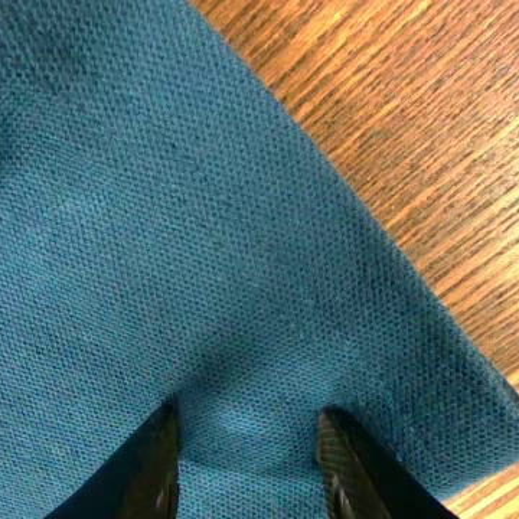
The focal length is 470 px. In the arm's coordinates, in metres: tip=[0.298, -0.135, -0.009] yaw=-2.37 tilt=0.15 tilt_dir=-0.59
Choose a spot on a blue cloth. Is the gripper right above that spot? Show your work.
Blue cloth: pixel (97, 245)
Going straight down, the gripper lands at: (260, 428)
Error right in the image ≈ -0.030 m
Error up in the image ≈ 0.038 m
Image right, in the arm's axes = (cos(yaw), sin(yaw)) = (cos(-2.37), sin(-2.37)) = (-0.717, -0.697)
Image up, in the arm's axes = (-sin(yaw), cos(yaw)) = (0.697, -0.717)
Move = error right * image right + error up * image up = -0.030 * (-0.717, -0.697) + 0.038 * (0.697, -0.717) = (0.048, -0.006) m
Goal = tip + move = (0.298, -0.135) + (0.048, -0.006) = (0.346, -0.141) m
Distance to move = sqrt(0.048^2 + (-0.006)^2) = 0.048 m
Lined up (within 0.02 m)? 0.048 >= 0.02, so no
